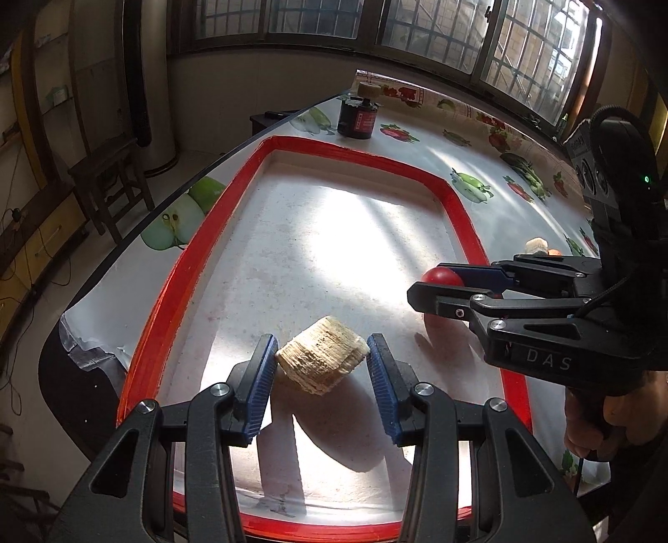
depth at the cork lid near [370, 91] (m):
0.302
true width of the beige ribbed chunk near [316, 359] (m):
0.034
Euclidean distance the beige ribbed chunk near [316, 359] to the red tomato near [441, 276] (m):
0.096
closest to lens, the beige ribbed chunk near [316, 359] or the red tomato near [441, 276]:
beige ribbed chunk
